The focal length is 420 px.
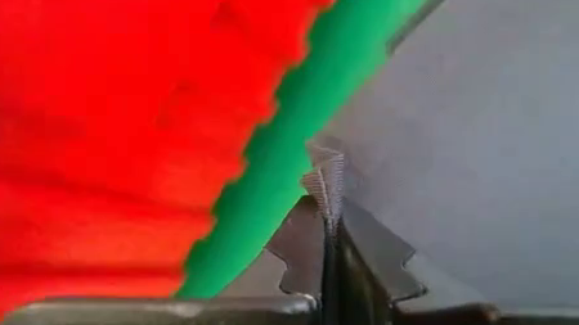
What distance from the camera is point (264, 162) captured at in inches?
8.65

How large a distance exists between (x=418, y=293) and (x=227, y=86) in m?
0.125

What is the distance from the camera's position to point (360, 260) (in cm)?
7.2

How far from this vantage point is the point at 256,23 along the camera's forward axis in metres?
0.163

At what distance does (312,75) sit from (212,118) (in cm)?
7.2

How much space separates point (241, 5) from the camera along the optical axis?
15.1 cm

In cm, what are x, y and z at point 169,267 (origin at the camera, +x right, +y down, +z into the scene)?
(-5.4, 4.7, 18.6)

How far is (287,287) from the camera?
62 mm

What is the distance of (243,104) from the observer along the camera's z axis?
18.3cm

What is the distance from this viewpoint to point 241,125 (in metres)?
0.188

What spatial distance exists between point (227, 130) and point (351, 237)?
0.365ft

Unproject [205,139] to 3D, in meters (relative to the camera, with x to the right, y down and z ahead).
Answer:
(-0.035, -0.010, 0.172)

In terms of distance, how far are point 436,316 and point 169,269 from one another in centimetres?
16.0

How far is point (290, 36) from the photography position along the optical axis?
18.6cm

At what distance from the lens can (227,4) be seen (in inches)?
5.67

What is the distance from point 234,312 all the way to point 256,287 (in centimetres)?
2.7

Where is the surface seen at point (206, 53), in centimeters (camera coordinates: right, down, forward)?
(-3.0, -4.0, 14.9)
